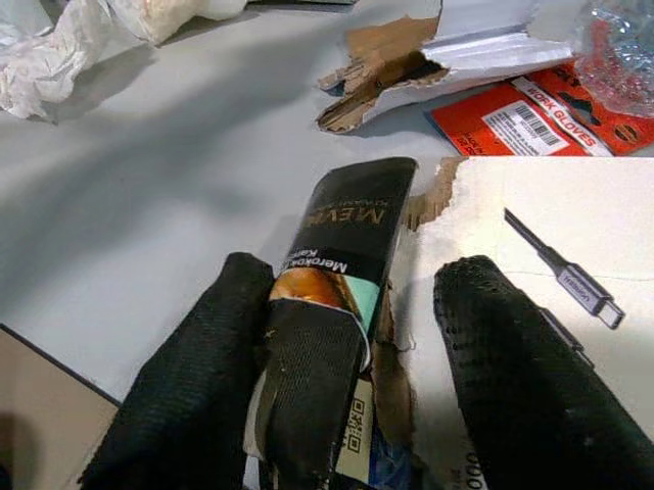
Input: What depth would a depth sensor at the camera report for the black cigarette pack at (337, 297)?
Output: 8.4 centimeters
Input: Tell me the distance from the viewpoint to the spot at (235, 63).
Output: 23.2 centimeters
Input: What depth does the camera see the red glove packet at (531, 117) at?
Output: 17.4 centimeters
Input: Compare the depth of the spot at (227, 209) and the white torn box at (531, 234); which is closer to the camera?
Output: the white torn box at (531, 234)
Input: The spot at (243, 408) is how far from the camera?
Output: 7.1 centimeters
